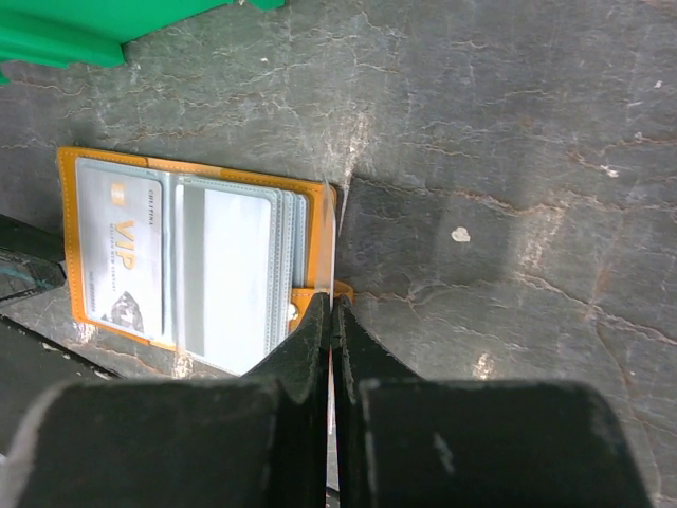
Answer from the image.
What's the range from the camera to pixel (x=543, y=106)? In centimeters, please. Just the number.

14.8

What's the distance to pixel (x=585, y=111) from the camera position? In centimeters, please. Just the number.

14.4

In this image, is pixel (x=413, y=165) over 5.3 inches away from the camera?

yes

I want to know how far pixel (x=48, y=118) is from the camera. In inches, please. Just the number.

9.1

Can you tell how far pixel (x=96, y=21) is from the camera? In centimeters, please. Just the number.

17.1

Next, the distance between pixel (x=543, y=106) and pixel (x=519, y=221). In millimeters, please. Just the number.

42

